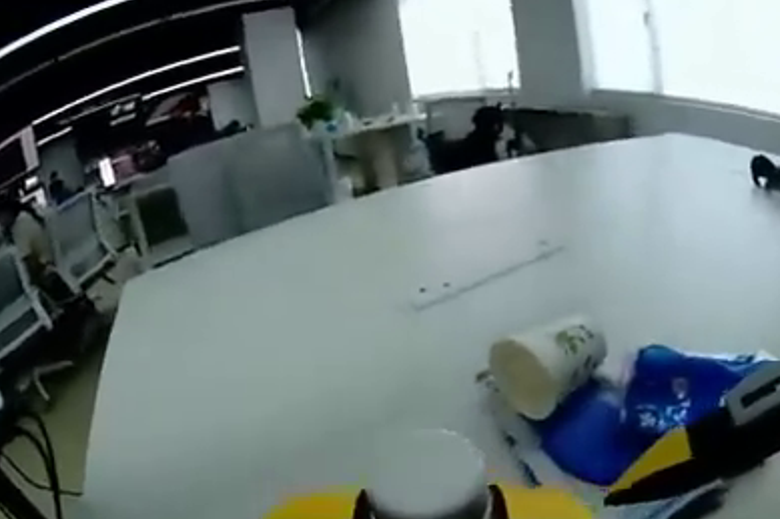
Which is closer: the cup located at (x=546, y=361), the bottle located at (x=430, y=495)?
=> The bottle.
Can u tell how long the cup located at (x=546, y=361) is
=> 9.4 cm.
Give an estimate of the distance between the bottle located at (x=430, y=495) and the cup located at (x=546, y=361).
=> 21.9 cm.
